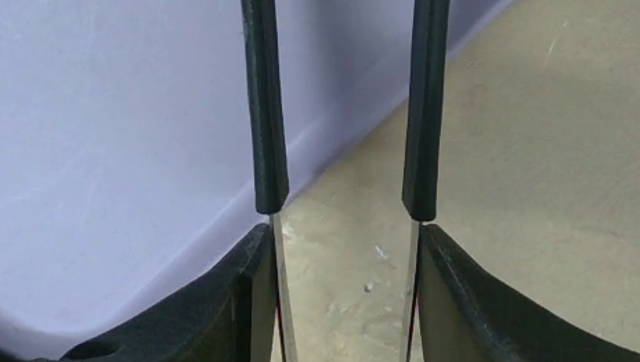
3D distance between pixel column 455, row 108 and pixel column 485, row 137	1.3 cm
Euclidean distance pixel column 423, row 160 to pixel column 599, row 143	7.5 cm
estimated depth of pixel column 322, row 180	17.9 cm
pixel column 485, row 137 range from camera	17.4 cm
